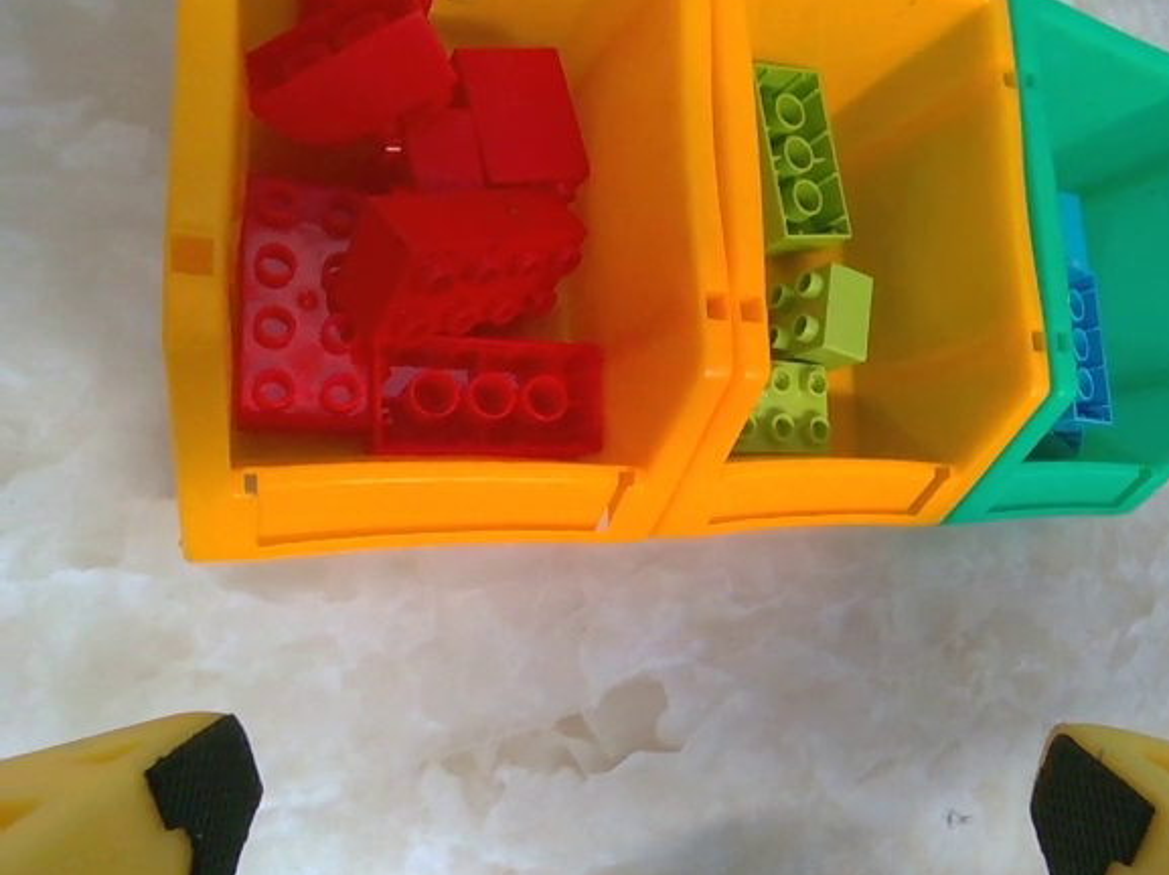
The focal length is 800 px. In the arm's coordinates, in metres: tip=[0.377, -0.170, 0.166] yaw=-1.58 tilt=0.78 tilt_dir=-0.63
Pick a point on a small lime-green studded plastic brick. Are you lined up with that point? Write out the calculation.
Small lime-green studded plastic brick: pixel (821, 310)
Where the gripper would land if it went straight down: (372, 660)
Gap right in the picture ~ 0.136 m
Gap up in the picture ~ 0.115 m
Picture right, in the arm's axes = (cos(yaw), sin(yaw)) = (cos(-1.58), sin(-1.58)) = (-0.009, -1.000)
Picture up, in the arm's axes = (-sin(yaw), cos(yaw)) = (1.000, -0.009)
Move = gap right * picture right + gap up * picture up = 0.136 * (-0.009, -1.000) + 0.115 * (1.000, -0.009) = (0.114, -0.137) m
Goal = tip + move = (0.377, -0.170) + (0.114, -0.137) = (0.491, -0.307) m
Distance to move = sqrt(0.114**2 + (-0.137)**2) = 0.178 m
Lined up (within 0.02 m)? 0.178 >= 0.02, so no
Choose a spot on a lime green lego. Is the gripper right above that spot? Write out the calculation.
Lime green lego: pixel (803, 193)
Where the gripper would land if it went straight down: (372, 660)
Gap right in the picture ~ 0.139 m
Gap up in the picture ~ 0.164 m
Picture right, in the arm's axes = (cos(yaw), sin(yaw)) = (cos(-1.58), sin(-1.58)) = (-0.009, -1.000)
Picture up, in the arm's axes = (-sin(yaw), cos(yaw)) = (1.000, -0.009)
Move = gap right * picture right + gap up * picture up = 0.139 * (-0.009, -1.000) + 0.164 * (1.000, -0.009) = (0.163, -0.140) m
Goal = tip + move = (0.377, -0.170) + (0.163, -0.140) = (0.540, -0.310) m
Distance to move = sqrt(0.163**2 + (-0.140)**2) = 0.215 m
Lined up (within 0.02 m)? 0.215 >= 0.02, so no
